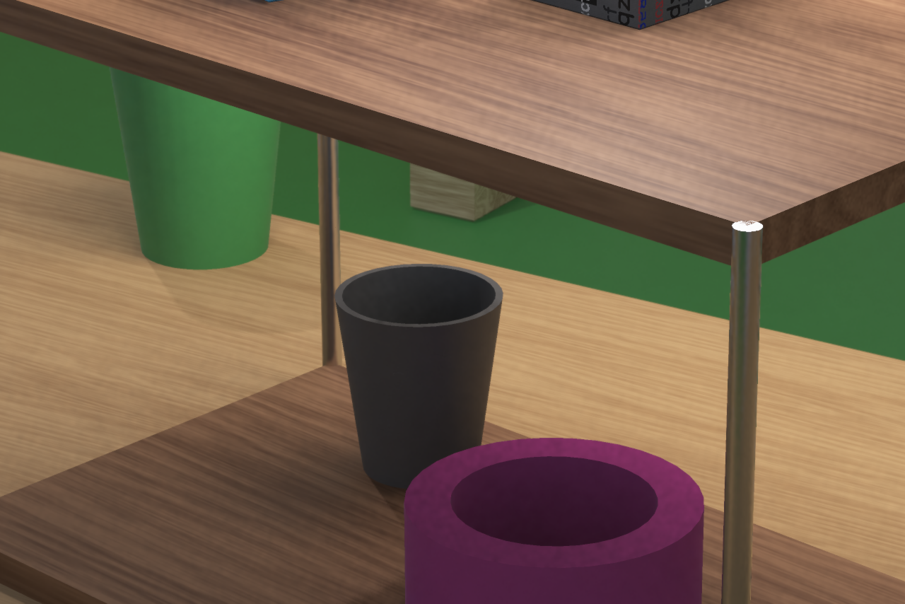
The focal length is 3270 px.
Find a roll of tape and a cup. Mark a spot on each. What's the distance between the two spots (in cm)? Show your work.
Roll of tape: pixel (553, 513), depth ~ 124.1 cm
Cup: pixel (418, 363), depth ~ 128.8 cm
Difference across the image ~ 7.6 cm
Depth difference = 128.8 - 124.1 = 4.7 cm
Total distance = sqrt(difference across the image**2 + depth difference**2) = sqrt(7.6**2 + 4.7**2) = 8.9 cm
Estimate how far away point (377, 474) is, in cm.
132.3
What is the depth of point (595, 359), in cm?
147.5
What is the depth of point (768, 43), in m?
1.111
